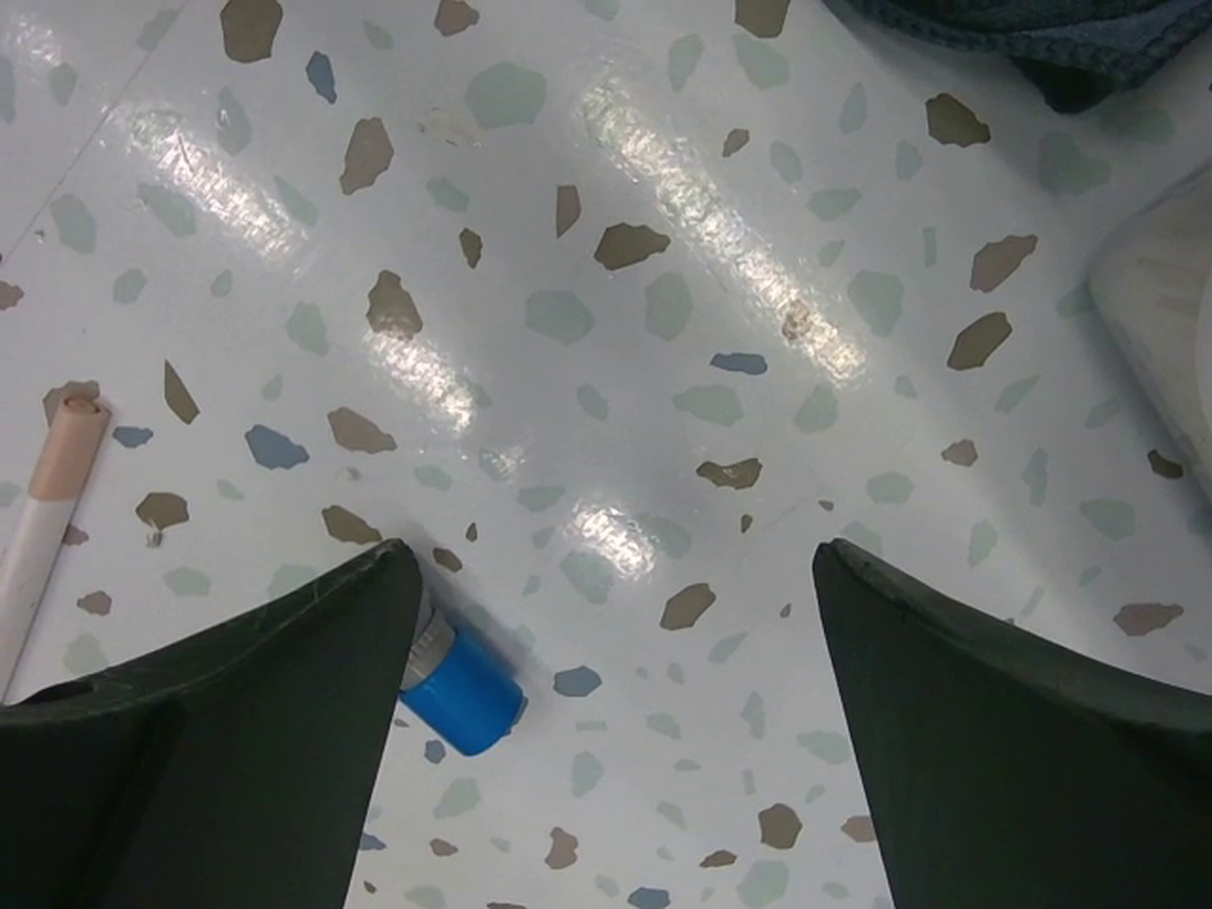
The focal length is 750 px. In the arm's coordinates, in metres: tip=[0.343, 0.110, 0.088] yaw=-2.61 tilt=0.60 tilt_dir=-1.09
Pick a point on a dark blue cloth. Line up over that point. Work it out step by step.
Dark blue cloth: at (1087, 52)
Spot straight below the gripper: (607, 453)
Offset right in the picture ≈ 0.100 m
Offset up in the picture ≈ 0.099 m
Picture right, in the arm's axes = (cos(yaw), sin(yaw)) = (cos(-2.61), sin(-2.61)) = (-0.862, -0.507)
Picture up, in the arm's axes = (-sin(yaw), cos(yaw)) = (0.507, -0.862)
Move = offset right × picture right + offset up × picture up = 0.100 × (-0.862, -0.507) + 0.099 × (0.507, -0.862) = (-0.036, -0.136) m
Target = tip + move = (0.343, 0.110) + (-0.036, -0.136) = (0.307, -0.026) m
Length of the move = √((-0.036)² + (-0.136)²) = 0.141 m
Lined up to begin with (within 0.02 m)? 0.141 ≥ 0.02, so no
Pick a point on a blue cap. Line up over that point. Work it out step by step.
Blue cap: at (468, 699)
Spot straight below the gripper: (607, 453)
Offset right in the picture ≈ -0.043 m
Offset up in the picture ≈ -0.071 m
Picture right, in the arm's axes = (cos(yaw), sin(yaw)) = (cos(-2.61), sin(-2.61)) = (-0.862, -0.507)
Picture up, in the arm's axes = (-sin(yaw), cos(yaw)) = (0.507, -0.862)
Move = offset right × picture right + offset up × picture up = -0.043 × (-0.862, -0.507) + (-0.071) × (0.507, -0.862) = (0.001, 0.083) m
Target = tip + move = (0.343, 0.110) + (0.001, 0.083) = (0.344, 0.193) m
Length of the move = √(0.001² + 0.083²) = 0.083 m
Lined up to begin with (within 0.02 m)? 0.083 ≥ 0.02, so no
